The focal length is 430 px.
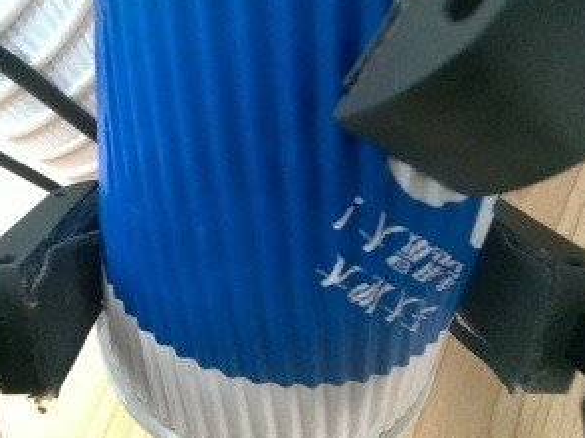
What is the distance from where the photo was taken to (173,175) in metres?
0.06

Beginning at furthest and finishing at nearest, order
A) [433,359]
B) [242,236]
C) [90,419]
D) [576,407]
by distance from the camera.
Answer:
[90,419] → [576,407] → [433,359] → [242,236]

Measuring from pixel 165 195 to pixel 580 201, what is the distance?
0.462ft

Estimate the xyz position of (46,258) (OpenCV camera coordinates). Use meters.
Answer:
(-0.042, 0.007, 0.069)

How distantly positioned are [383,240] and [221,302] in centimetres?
2.6

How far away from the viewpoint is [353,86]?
0.05 meters

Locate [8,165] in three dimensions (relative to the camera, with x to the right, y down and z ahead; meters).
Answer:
(-0.124, -0.024, 0.174)

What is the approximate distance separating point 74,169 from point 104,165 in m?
0.11

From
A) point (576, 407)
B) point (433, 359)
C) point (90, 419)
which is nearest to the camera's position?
point (433, 359)

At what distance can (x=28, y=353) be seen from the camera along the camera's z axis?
0.223 ft

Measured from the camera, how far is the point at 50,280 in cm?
6.9

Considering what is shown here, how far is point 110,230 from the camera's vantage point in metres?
0.07

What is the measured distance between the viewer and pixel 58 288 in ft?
0.24

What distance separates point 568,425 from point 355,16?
12.7 centimetres

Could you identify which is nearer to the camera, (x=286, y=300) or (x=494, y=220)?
(x=286, y=300)

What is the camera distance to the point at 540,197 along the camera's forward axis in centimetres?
15.4

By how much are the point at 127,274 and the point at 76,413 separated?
0.15 meters

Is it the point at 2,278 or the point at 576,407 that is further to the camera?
the point at 576,407

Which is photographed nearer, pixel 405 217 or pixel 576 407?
pixel 405 217

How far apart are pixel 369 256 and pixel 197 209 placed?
2.6 cm

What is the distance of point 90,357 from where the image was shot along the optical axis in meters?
0.19

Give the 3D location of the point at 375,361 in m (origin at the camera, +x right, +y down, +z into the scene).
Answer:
(0.014, 0.024, 0.075)

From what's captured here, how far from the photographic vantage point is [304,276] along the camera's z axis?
2.56 inches
